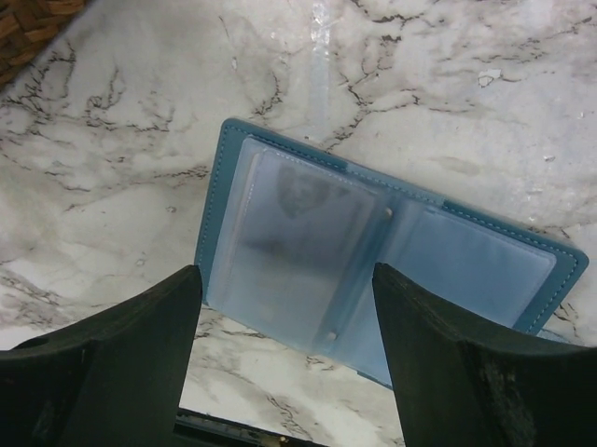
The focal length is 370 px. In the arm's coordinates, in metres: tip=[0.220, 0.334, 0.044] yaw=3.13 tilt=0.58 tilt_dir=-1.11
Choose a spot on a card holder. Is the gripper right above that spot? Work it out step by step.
Card holder: pixel (299, 223)
Going straight down, the gripper lands at: (299, 254)
Error right in the image ≈ 0.001 m
Error up in the image ≈ 0.015 m
Image right, in the arm's axes = (cos(yaw), sin(yaw)) = (cos(3.13), sin(3.13)) = (-1.000, 0.012)
Image up, in the arm's axes = (-sin(yaw), cos(yaw)) = (-0.012, -1.000)
Move = error right × image right + error up × image up = 0.001 × (-1.000, 0.012) + 0.015 × (-0.012, -1.000) = (-0.001, -0.015) m
Target = tip + move = (0.220, 0.334) + (-0.001, -0.015) = (0.219, 0.319) m
Length of the move = √((-0.001)² + (-0.015)²) = 0.015 m
Lined up (within 0.02 m)? 0.015 < 0.02, so yes
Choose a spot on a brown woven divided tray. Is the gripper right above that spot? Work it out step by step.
Brown woven divided tray: pixel (30, 22)
Going straight down, the gripper lands at: (299, 254)
Error right in the image ≈ -0.111 m
Error up in the image ≈ 0.099 m
Image right, in the arm's axes = (cos(yaw), sin(yaw)) = (cos(3.13), sin(3.13)) = (-1.000, 0.012)
Image up, in the arm's axes = (-sin(yaw), cos(yaw)) = (-0.012, -1.000)
Move = error right × image right + error up × image up = -0.111 × (-1.000, 0.012) + 0.099 × (-0.012, -1.000) = (0.110, -0.100) m
Target = tip + move = (0.220, 0.334) + (0.110, -0.100) = (0.330, 0.234) m
Length of the move = √(0.110² + (-0.100)²) = 0.149 m
Lined up (within 0.02 m)? 0.149 ≥ 0.02, so no
